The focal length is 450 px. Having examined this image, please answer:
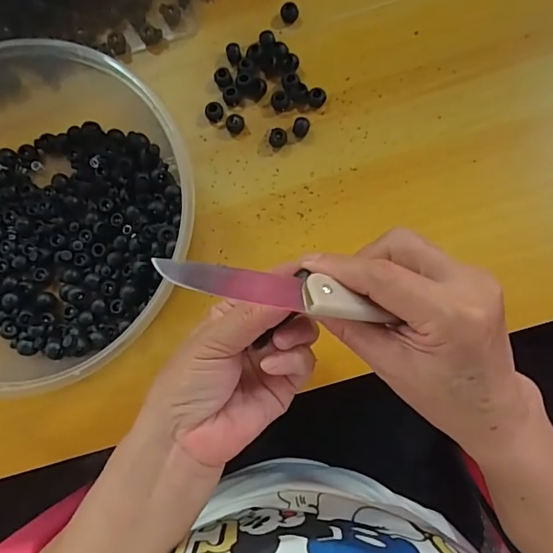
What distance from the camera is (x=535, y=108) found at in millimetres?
371

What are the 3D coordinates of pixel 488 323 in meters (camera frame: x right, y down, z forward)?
(0.094, 0.021, 0.198)

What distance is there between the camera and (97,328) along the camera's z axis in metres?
0.352

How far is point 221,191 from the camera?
38.1 centimetres

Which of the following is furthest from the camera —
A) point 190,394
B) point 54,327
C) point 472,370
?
point 54,327

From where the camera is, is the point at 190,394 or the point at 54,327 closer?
the point at 190,394

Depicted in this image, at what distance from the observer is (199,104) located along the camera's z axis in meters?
0.396

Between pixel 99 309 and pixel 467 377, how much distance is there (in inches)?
10.81

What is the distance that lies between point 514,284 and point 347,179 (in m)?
0.156

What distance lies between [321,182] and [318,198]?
1.4cm

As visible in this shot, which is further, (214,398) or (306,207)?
(306,207)

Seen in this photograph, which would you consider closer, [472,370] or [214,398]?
[472,370]

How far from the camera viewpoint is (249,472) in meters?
0.425

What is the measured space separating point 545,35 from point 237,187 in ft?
0.957

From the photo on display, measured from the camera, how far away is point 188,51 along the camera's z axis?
0.407 metres

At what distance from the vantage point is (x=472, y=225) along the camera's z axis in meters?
0.362

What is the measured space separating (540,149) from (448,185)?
0.264 ft

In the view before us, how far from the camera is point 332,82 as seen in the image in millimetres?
389

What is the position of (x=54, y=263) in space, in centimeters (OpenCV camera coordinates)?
(-18.2, -1.1, 36.9)

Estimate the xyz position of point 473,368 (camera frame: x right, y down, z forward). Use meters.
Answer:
(0.090, 0.042, 0.205)

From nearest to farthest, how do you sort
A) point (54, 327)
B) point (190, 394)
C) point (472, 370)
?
1. point (472, 370)
2. point (190, 394)
3. point (54, 327)

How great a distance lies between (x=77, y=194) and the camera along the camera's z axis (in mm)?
380
